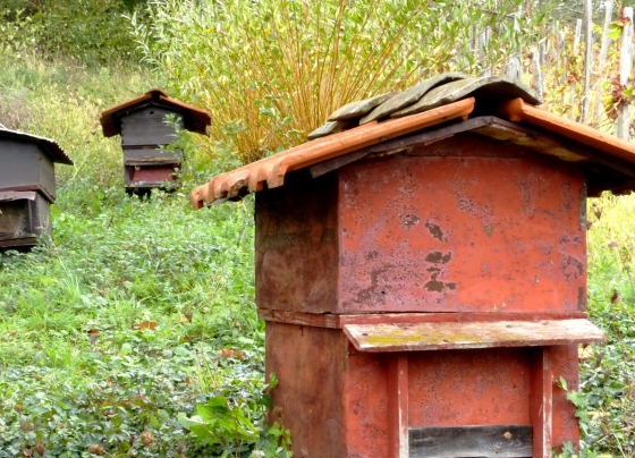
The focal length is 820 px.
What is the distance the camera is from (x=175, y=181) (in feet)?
34.7

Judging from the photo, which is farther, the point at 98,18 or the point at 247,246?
the point at 98,18

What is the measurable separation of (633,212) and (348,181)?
5689 millimetres

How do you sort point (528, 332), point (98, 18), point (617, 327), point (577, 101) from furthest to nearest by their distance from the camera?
point (98, 18) > point (577, 101) > point (617, 327) > point (528, 332)

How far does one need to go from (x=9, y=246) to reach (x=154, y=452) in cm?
479

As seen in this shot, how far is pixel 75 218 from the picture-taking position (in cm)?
954

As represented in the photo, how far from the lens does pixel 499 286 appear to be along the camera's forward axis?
3.36m

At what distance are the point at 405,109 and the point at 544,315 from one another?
1.02 meters

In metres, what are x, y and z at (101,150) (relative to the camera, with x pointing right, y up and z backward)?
(-3.31, 1.21, -12.50)

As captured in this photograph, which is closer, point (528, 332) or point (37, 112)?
point (528, 332)

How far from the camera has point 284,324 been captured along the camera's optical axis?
12.5ft

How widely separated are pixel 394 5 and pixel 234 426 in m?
4.99

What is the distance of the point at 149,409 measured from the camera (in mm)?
4312

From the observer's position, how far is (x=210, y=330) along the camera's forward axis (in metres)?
5.87

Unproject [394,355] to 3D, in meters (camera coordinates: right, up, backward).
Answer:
(0.29, -0.48, -3.14)

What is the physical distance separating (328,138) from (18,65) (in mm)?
14522

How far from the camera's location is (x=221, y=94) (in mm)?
9630

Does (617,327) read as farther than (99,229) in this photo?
No

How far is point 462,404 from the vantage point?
10.8 feet

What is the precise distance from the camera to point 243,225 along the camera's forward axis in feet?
26.9

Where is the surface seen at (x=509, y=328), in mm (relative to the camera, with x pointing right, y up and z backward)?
(757, -392, -3247)

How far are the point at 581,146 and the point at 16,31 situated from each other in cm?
1591

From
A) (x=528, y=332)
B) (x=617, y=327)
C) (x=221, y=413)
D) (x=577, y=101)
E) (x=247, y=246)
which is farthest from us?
(x=577, y=101)
